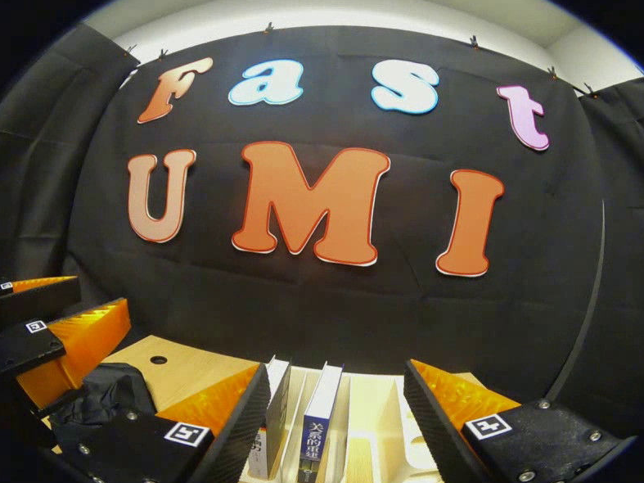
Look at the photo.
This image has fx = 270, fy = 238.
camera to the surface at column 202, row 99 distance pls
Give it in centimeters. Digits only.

61.2

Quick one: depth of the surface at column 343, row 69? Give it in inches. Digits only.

21.7

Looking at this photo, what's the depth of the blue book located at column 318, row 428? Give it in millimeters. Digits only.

208

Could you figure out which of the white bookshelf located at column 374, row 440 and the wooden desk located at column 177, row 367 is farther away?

wooden desk

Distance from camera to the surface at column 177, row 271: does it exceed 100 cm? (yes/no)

no

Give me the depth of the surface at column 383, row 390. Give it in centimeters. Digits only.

38.2

